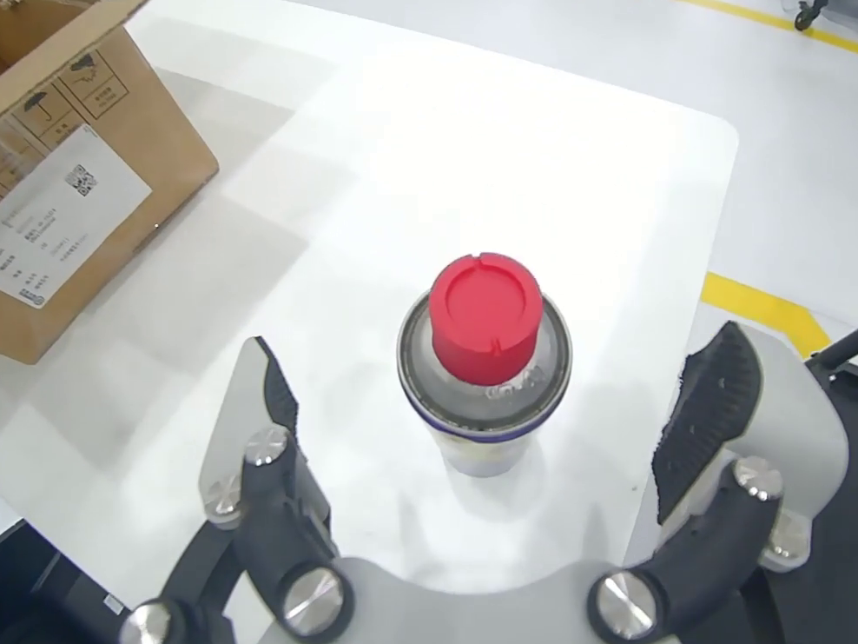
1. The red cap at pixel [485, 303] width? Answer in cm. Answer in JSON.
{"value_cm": 2.9}
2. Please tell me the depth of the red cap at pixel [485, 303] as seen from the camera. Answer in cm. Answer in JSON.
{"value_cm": 11.2}
